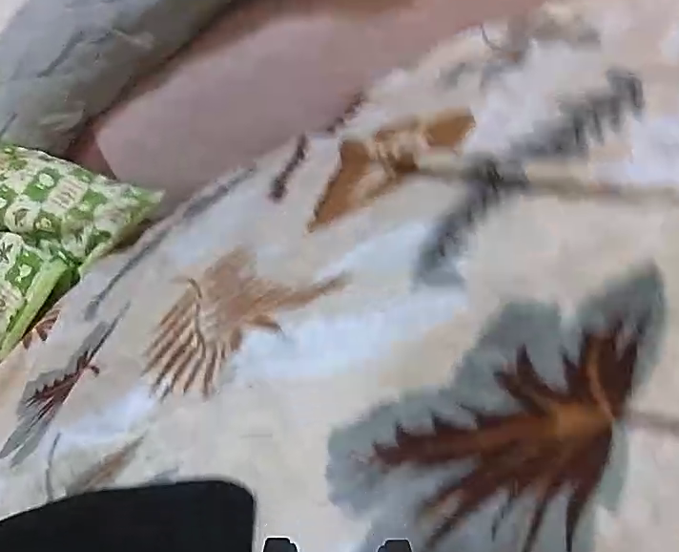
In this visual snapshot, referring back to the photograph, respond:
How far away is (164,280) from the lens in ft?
1.61

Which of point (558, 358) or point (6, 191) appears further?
point (6, 191)

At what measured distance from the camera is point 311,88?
63.9 centimetres

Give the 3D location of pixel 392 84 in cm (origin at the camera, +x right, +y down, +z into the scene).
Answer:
(5.4, -20.1, 58.8)

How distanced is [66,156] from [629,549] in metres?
0.77

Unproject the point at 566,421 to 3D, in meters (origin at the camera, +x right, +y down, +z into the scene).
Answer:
(0.077, 0.046, 0.183)

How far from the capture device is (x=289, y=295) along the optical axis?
350mm

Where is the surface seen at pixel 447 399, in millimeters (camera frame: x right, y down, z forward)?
(42, 47, 221)

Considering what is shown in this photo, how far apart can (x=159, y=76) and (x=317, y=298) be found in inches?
18.10

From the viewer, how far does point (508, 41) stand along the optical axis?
50.3cm

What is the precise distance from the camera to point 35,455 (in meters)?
0.37

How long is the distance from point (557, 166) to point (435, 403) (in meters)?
0.16

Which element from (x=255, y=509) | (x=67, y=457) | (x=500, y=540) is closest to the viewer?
(x=500, y=540)

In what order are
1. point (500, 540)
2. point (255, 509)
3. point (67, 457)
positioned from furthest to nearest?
1. point (67, 457)
2. point (255, 509)
3. point (500, 540)

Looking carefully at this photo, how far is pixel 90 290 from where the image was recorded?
58.8 centimetres

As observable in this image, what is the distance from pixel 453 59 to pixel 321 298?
0.33 metres

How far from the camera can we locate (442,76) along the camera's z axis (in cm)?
51.9

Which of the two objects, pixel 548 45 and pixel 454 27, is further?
pixel 454 27

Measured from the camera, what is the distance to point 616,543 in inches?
5.48

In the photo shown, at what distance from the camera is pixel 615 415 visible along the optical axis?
173 mm

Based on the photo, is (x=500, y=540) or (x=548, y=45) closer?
(x=500, y=540)

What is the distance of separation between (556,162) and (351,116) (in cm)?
29.8

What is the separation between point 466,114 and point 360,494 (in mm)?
308
